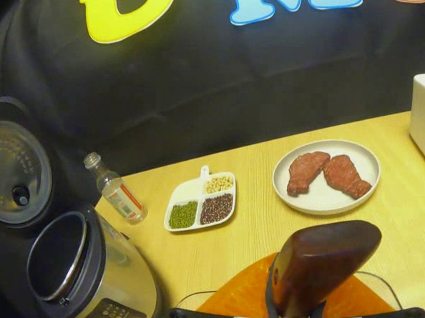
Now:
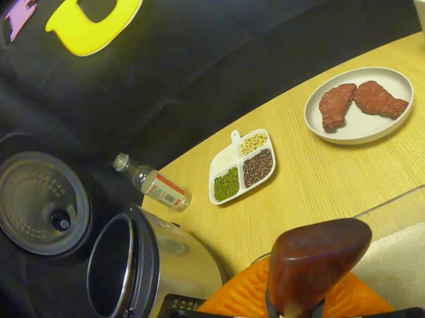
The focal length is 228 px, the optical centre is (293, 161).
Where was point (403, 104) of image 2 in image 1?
[367, 187]
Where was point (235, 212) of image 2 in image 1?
[184, 242]
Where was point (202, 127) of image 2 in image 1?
[176, 151]
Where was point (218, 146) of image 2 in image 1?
[186, 176]
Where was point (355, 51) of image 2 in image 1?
[342, 117]
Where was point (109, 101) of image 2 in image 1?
[102, 96]
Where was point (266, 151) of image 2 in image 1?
[228, 196]
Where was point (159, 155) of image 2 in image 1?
[127, 165]
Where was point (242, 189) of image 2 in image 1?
[196, 224]
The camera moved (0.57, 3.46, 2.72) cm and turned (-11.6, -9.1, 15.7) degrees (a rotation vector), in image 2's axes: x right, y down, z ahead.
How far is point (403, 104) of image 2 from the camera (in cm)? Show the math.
Same point in image 1: (367, 187)
Lens distortion: too large to triangulate
Estimated depth ≈ 33.9 cm
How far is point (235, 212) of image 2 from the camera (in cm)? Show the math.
Same point in image 1: (184, 242)
Lens distortion: too large to triangulate
Estimated depth ≈ 40.2 cm
